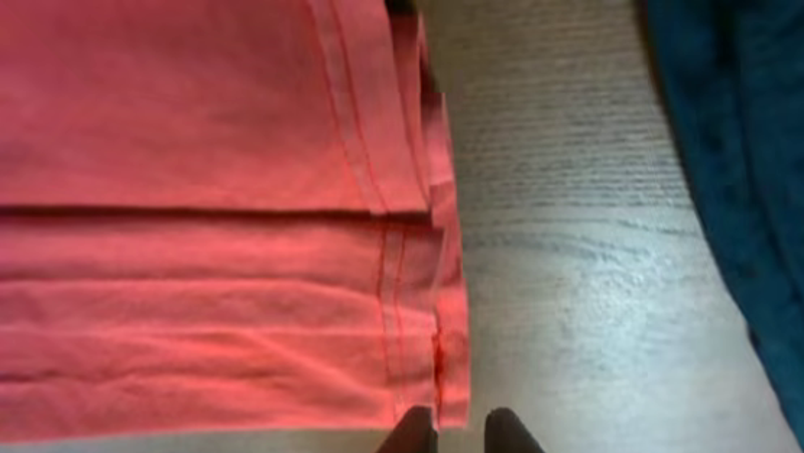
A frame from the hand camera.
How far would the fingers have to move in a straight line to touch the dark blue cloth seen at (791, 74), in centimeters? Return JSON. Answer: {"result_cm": 13.1}
